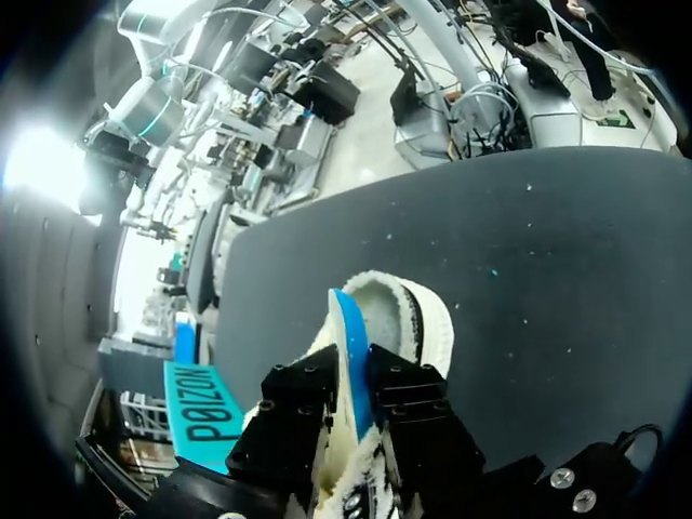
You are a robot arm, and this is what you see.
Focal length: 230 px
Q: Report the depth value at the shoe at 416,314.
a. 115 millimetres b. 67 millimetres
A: a. 115 millimetres
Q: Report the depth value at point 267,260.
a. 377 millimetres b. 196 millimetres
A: a. 377 millimetres
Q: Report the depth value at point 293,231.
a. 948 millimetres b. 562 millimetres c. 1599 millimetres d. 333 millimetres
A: d. 333 millimetres
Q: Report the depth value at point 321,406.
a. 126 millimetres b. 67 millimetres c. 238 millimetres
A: b. 67 millimetres
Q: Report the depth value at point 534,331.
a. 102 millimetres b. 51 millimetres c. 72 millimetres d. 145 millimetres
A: a. 102 millimetres
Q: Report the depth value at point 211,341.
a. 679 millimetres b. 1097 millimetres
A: b. 1097 millimetres
